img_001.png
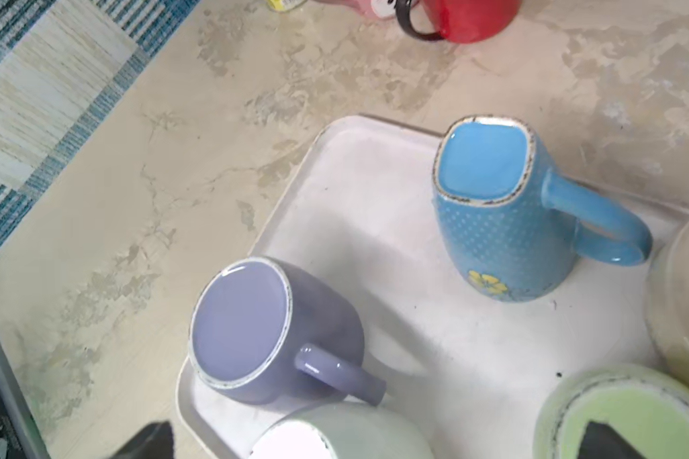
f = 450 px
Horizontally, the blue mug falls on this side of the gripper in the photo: right
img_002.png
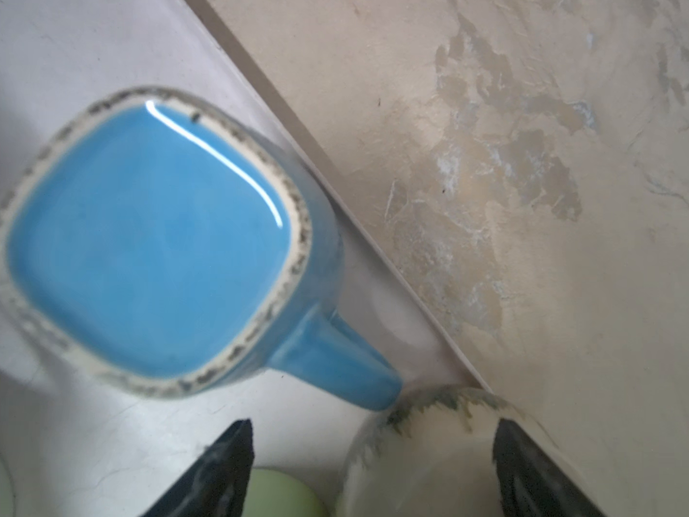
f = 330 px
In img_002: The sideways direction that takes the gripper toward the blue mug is left.
